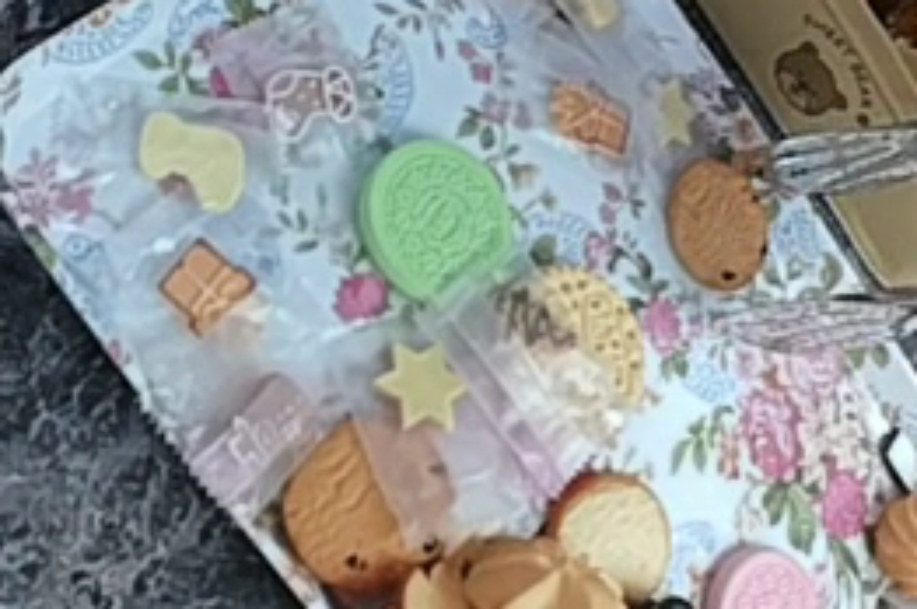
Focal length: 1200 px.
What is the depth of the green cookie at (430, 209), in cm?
31.0
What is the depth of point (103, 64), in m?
0.28
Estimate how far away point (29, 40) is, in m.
0.28
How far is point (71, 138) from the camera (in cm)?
27.8
